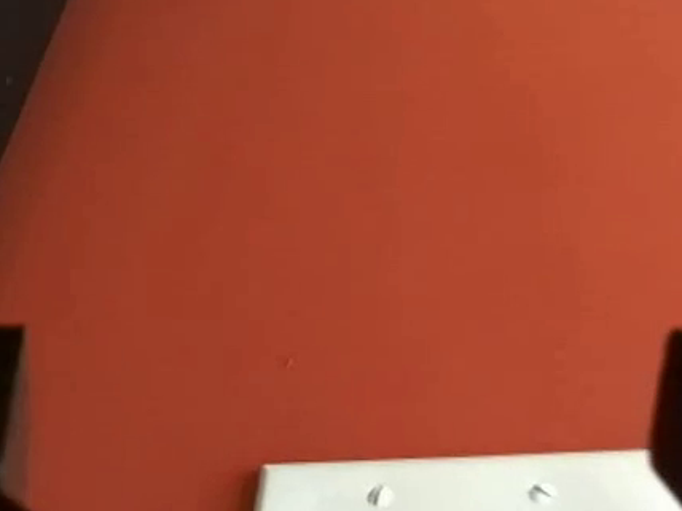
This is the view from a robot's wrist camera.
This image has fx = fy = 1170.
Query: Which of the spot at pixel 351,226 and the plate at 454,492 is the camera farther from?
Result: The spot at pixel 351,226.
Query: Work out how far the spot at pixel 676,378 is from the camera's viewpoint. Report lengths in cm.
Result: ~16.6 cm.
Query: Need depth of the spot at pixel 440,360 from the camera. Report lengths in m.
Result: ~0.377 m.
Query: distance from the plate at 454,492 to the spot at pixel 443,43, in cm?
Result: ~18.7 cm.
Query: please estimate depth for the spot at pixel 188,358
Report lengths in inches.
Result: ~16.1 in.
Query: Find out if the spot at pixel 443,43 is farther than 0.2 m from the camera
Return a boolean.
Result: True
